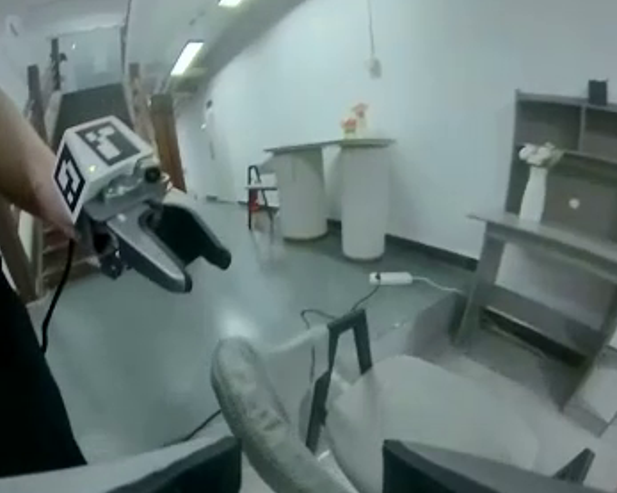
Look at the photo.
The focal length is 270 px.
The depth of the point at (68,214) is 21.8 centimeters.
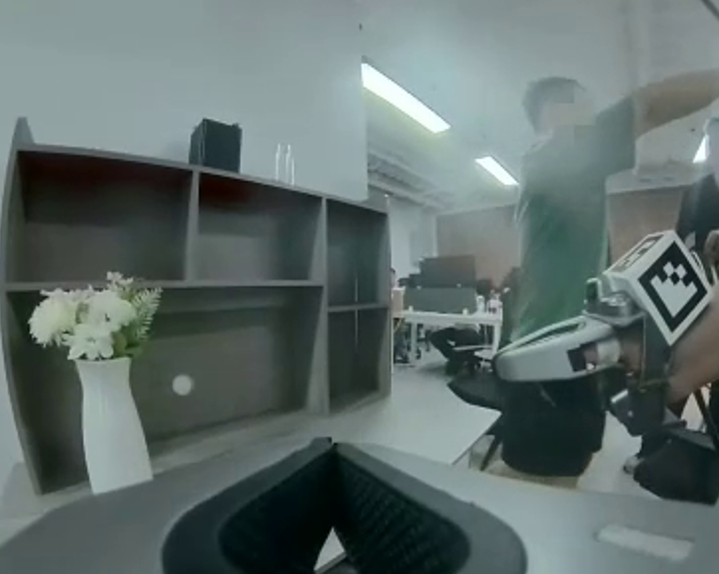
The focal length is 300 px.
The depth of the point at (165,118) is 56.5 centimeters.
